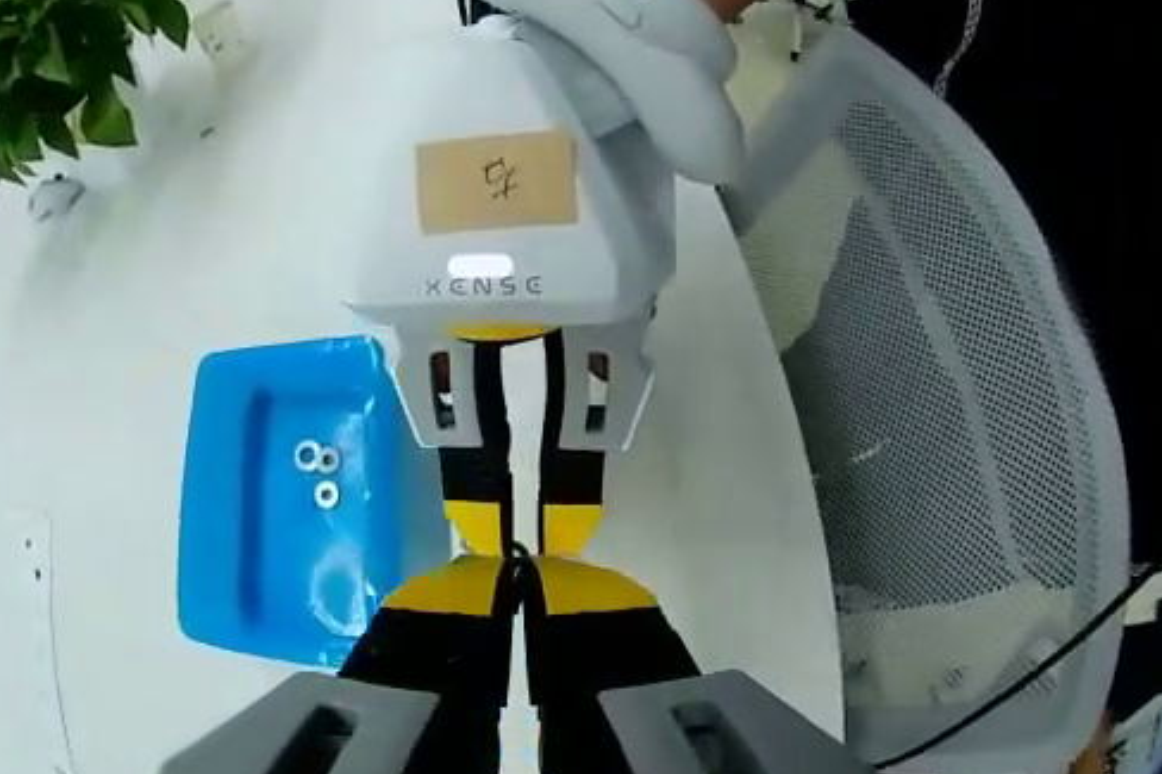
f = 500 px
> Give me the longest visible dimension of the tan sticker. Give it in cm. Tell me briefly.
2.5 cm or so.
